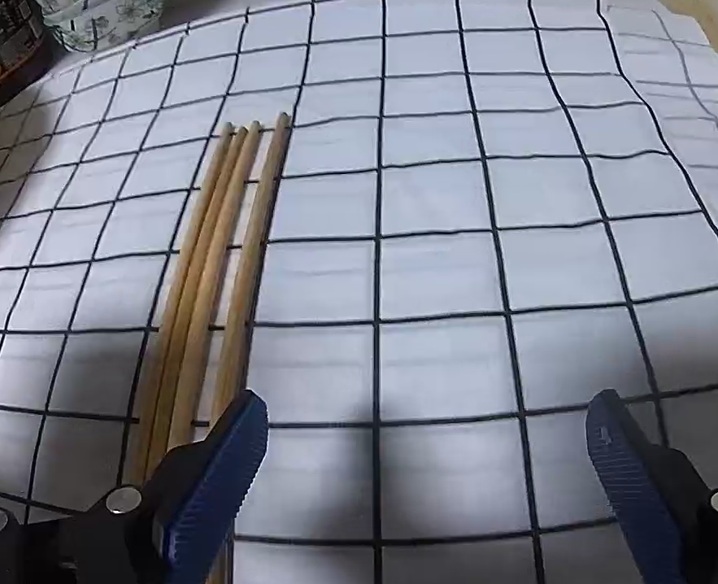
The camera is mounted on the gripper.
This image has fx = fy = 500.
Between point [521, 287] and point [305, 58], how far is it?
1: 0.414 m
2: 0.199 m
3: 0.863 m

2

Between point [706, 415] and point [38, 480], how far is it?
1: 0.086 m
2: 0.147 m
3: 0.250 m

3

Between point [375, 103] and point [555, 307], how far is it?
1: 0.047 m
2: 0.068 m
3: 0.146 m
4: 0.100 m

3

